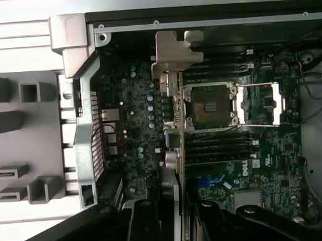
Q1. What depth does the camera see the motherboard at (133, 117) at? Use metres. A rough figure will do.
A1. 0.37 metres, roughly.

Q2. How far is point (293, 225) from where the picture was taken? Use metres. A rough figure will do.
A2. Depth: 0.09 metres.

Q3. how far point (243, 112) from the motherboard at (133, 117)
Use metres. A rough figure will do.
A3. It's about 0.16 metres.

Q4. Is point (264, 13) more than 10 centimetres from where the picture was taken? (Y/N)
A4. Y

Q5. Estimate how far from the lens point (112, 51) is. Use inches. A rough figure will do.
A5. The depth is 12 inches.

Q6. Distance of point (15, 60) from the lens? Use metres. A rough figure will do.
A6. Maybe 0.38 metres.

